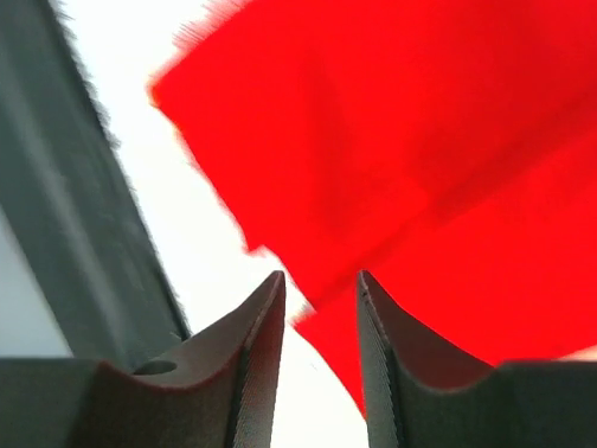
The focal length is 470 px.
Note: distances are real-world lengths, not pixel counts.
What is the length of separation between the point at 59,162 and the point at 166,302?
114mm

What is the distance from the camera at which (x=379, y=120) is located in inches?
8.23

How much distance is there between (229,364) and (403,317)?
4.3 centimetres

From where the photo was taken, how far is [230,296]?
0.295 metres

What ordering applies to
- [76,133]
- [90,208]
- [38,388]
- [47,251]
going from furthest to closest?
[47,251] → [90,208] → [76,133] → [38,388]

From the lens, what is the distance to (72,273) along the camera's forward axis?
0.348 m

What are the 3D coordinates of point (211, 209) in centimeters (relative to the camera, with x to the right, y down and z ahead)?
(-5.0, -0.9, 27.3)

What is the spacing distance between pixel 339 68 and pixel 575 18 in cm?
9.4

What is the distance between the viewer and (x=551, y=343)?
220 mm

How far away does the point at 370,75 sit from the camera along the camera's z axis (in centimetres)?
20.3

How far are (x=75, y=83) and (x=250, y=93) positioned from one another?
0.384ft

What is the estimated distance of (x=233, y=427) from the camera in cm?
6.7

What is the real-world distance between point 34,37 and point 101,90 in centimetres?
5.1

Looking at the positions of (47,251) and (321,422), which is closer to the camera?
(321,422)

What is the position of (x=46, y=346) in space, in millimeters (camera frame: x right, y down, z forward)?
(-212, 103, 402)

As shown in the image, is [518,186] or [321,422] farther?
[321,422]

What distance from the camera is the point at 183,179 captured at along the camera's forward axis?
27.2 centimetres

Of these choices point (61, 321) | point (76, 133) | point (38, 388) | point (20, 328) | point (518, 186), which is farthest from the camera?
point (20, 328)

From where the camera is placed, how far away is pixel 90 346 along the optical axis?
0.377 m

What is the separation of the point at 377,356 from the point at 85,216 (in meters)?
0.281

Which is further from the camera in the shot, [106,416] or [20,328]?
[20,328]

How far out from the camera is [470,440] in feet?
0.136

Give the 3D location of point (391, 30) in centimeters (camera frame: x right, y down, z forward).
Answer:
(3.9, -8.1, 19.2)
